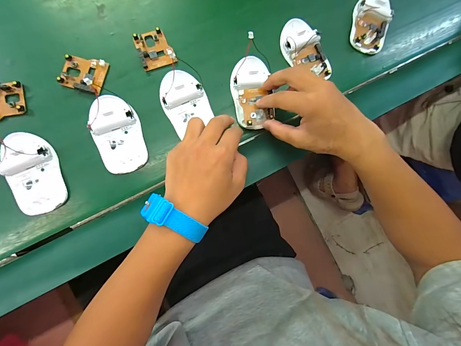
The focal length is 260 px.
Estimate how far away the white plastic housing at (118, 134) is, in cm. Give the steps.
Edges: (100, 95), (134, 171)
Real span ≈ 10.4 cm
Span in pixels = √((134 − 100)² + (171 − 95)²) = 83 px
Distance = focal length × real span / span in pixels = 260 × 10.4 / 83 = 32.6 cm
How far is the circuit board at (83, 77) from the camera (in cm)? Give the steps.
Edges: (62, 67), (105, 79)
Real span ≈ 5.7 cm
Span in pixels = √((105 − 62)² + (79 − 67)²) = 45 px
Distance = focal length × real span / span in pixels = 260 × 5.7 / 45 = 32.9 cm
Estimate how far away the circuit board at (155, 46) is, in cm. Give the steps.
Edges: (147, 32), (161, 67)
Real span ≈ 5.1 cm
Span in pixels = √((161 − 147)² + (67 − 32)²) = 38 px
Distance = focal length × real span / span in pixels = 260 × 5.1 / 38 = 34.9 cm
